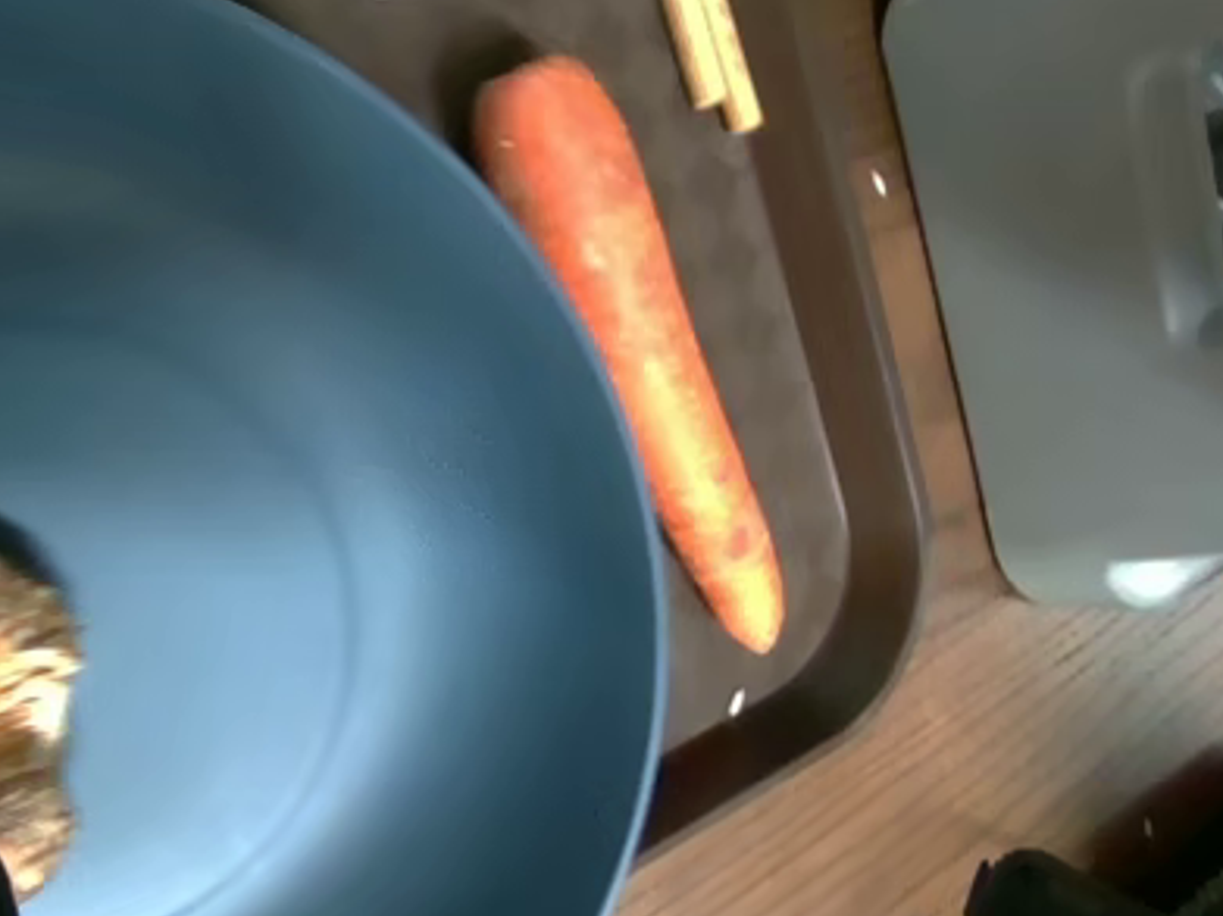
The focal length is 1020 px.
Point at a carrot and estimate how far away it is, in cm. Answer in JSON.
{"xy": [561, 164], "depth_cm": 18.7}
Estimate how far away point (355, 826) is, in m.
0.20
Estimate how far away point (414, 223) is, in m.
0.16
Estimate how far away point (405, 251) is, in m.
0.17
